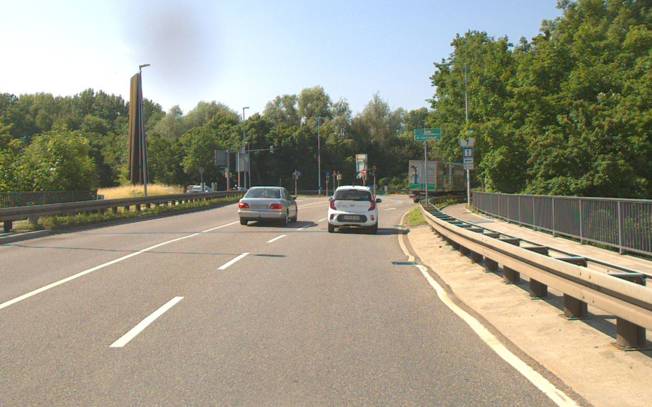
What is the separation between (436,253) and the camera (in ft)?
48.9

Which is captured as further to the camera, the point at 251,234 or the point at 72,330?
the point at 251,234

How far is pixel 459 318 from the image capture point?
26.5 ft

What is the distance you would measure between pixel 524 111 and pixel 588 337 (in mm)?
31321

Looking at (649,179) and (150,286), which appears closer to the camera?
(150,286)

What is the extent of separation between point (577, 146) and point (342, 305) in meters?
24.7

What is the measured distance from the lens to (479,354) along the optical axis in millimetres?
6524

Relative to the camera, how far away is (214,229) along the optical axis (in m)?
23.0

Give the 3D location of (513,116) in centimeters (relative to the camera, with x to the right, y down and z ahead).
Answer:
(982, -435, 3695)

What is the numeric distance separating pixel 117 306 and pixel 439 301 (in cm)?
410

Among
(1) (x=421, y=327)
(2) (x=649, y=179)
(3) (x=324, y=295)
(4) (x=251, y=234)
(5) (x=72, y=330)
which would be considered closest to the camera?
(5) (x=72, y=330)

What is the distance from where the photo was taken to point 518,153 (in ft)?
124

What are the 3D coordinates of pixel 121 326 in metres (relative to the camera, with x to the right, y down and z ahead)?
(-2.18, 1.25, 7.45)

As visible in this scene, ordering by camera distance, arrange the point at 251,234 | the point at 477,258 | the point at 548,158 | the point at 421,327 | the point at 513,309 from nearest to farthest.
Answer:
the point at 421,327
the point at 513,309
the point at 477,258
the point at 251,234
the point at 548,158

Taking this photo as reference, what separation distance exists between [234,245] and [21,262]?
17.4 feet

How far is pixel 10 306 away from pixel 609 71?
34.4 metres

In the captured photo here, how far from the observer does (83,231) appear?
69.8 ft

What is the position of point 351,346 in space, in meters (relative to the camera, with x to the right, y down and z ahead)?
(0.24, 1.28, 6.64)

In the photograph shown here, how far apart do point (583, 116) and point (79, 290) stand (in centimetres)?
2595

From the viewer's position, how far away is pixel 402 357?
635 cm

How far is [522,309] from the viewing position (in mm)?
8171

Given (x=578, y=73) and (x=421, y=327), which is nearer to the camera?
(x=421, y=327)

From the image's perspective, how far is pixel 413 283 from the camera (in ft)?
36.9
